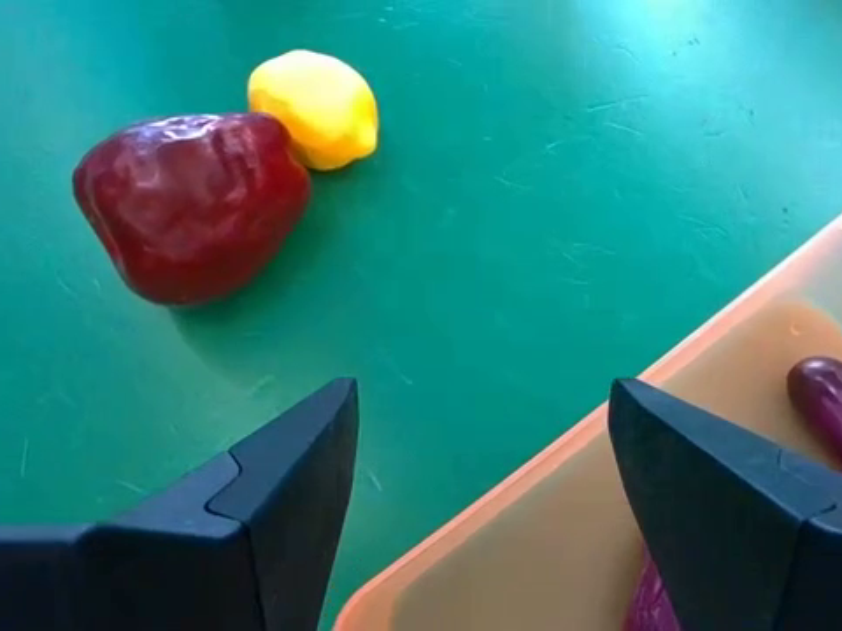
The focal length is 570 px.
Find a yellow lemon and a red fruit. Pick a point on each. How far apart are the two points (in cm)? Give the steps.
Yellow lemon: at (309, 88), depth ~ 25.3 cm
Red fruit: at (192, 183), depth ~ 21.7 cm
Difference across the image ~ 6.2 cm
Depth difference = 25.3 - 21.7 = 3.6 cm
Distance = sqrt(difference across the image**2 + depth difference**2) = sqrt(6.2**2 + 3.6**2) = 7.2 cm
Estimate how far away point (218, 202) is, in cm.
22.0
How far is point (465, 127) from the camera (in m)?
0.302
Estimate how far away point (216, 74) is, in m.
0.313
